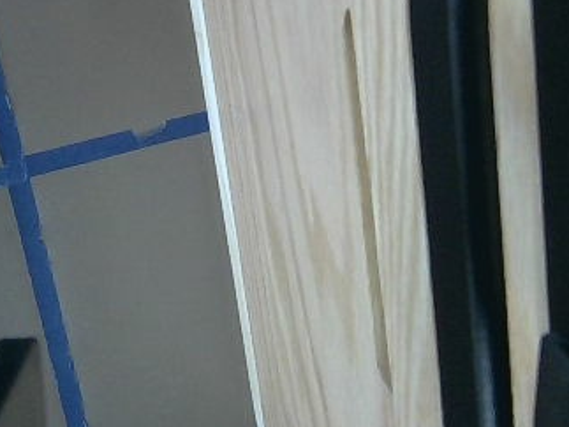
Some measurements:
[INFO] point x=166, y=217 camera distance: 0.390 metres
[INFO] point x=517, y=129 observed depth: 0.172 metres
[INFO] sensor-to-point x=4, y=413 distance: 0.120 metres
